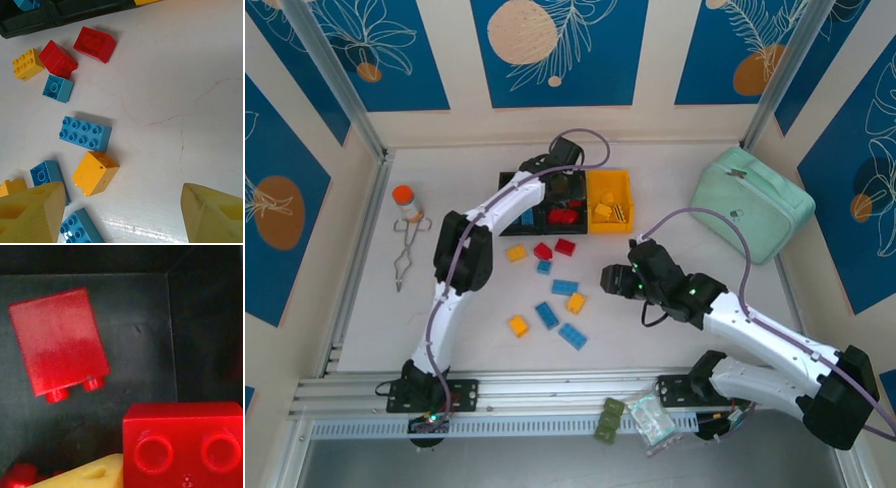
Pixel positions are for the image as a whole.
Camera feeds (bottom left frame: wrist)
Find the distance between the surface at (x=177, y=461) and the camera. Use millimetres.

approx. 80 millimeters

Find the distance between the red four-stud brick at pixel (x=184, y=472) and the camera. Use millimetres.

approx. 79 millimeters

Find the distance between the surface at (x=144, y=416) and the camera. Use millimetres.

approx. 82 millimeters

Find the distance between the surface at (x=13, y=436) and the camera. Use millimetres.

approx. 160 millimeters

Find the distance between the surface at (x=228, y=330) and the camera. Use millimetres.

approx. 106 millimeters

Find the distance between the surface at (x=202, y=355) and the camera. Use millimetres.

approx. 131 millimeters

